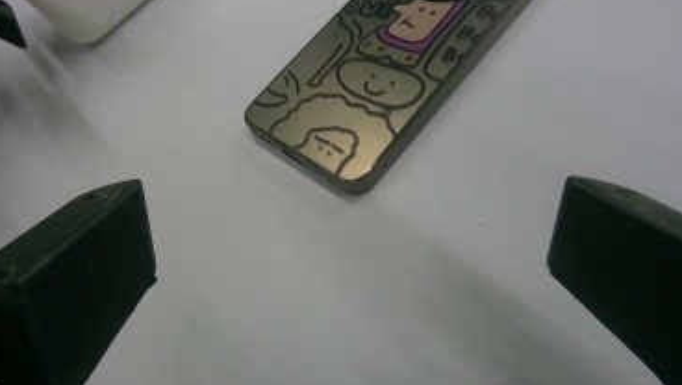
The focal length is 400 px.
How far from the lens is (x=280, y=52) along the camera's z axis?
229 mm

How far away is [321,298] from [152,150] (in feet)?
0.446

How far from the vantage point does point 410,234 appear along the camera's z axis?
0.154 m

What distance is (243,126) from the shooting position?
209 millimetres

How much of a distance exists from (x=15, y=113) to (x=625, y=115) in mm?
369

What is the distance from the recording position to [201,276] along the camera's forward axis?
0.560 ft

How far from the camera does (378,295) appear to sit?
0.479 ft

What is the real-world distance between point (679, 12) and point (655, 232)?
146 millimetres

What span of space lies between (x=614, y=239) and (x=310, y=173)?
0.125 metres

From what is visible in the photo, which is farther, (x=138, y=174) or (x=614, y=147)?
(x=138, y=174)

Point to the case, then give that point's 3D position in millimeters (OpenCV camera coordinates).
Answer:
(375, 80), at (15, -50, 183)

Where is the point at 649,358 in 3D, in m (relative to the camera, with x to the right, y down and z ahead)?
(0.054, 0.029, 0.072)

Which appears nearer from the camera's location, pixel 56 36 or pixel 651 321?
pixel 651 321

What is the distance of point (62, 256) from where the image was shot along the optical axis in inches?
2.29

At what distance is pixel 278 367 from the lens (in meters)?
0.143

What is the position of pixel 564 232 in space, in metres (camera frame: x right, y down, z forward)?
(0.048, 0.009, 0.089)

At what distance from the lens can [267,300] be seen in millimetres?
157

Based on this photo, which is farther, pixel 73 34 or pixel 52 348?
pixel 73 34
